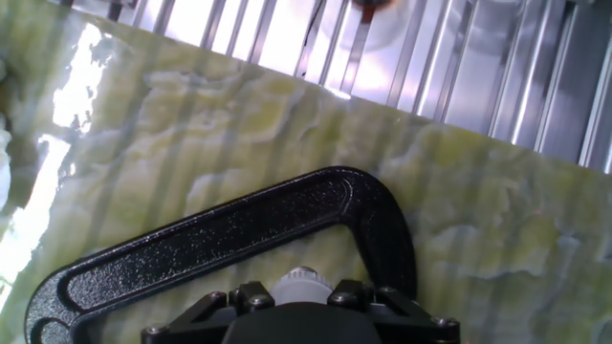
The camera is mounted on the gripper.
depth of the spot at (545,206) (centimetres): 35
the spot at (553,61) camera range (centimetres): 36
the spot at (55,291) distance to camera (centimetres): 32
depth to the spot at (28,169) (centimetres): 34
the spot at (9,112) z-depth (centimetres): 35
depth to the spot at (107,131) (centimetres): 35
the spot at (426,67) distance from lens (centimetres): 36
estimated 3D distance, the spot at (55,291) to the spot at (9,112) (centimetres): 15
